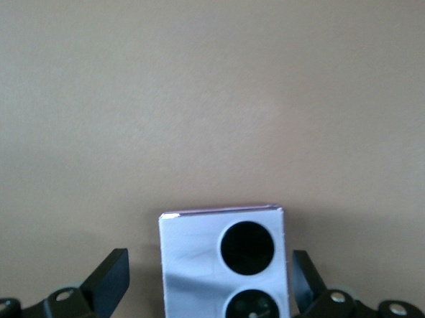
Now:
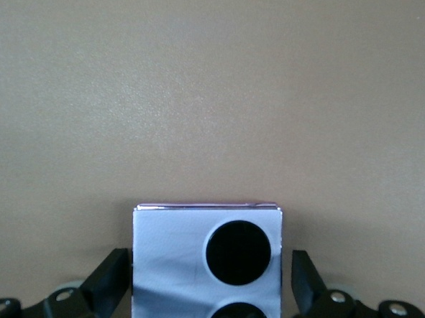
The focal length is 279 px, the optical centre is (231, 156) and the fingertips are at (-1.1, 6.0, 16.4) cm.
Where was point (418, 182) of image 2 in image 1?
[409, 175]
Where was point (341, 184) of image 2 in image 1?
[337, 182]
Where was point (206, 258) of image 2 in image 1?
[221, 254]
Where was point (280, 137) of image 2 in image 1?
[278, 145]
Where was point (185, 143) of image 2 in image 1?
[196, 159]
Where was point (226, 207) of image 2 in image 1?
[234, 211]
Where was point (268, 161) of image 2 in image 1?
[269, 167]
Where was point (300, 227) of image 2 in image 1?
[302, 223]
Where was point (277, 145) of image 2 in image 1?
[275, 153]
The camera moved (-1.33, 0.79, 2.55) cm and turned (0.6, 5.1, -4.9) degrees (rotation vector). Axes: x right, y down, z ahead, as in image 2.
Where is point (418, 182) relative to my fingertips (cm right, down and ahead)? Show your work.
Same point in image 1: (409, 175)
Lens distortion: small
With the camera's turn undone = (409, 175) rotated by (-0.6, -5.1, 4.9) degrees = (374, 190)
Shift in x = 374 - 418 = -44 px
Pixels from centre = 374 - 231 = 143 px
Depth = (focal length * move right - pixels from centre * move ahead) / shift = (279 * (-1.33) - 143 * 2.55) / (-44) = (-371.07 - 364.65) / (-44) = -735.72 / (-44) = 16.7 cm
Right of the camera: about 11.4 cm
Down from the camera: about 1.6 cm
Offset = (right, down, depth) - fingertips = (11.4, 1.6, 16.7) - (-1.1, 6.0, 16.4) = (12.5, -4.4, 0.3) cm
Between the fingers? no
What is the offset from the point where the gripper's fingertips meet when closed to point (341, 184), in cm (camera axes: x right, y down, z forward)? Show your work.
Same point in image 1: (337, 182)
Lens distortion: small
With the camera's turn undone = (337, 182) rotated by (-0.6, -5.1, 4.9) degrees = (307, 192)
Shift in x = 307 - 341 = -34 px
Pixels from centre = 307 - 231 = 76 px
Depth = (focal length * move right - pixels from centre * move ahead) / shift = (279 * (-1.33) - 76 * 2.55) / (-34) = (-371.07 - 193.8) / (-34) = -564.87 / (-34) = 16.6 cm
Right of the camera = (x - centre x) * depth / focal length = (341 - 231) * 16.6 / 279 = 6.5 cm
Down from the camera = (y - centre y) * depth / focal length = (184 - 156) * 16.6 / 279 = 1.7 cm
Offset = (right, down, depth) - fingertips = (6.5, 1.7, 16.6) - (-1.1, 6.0, 16.4) = (7.6, -4.3, 0.2) cm
Between the fingers? no
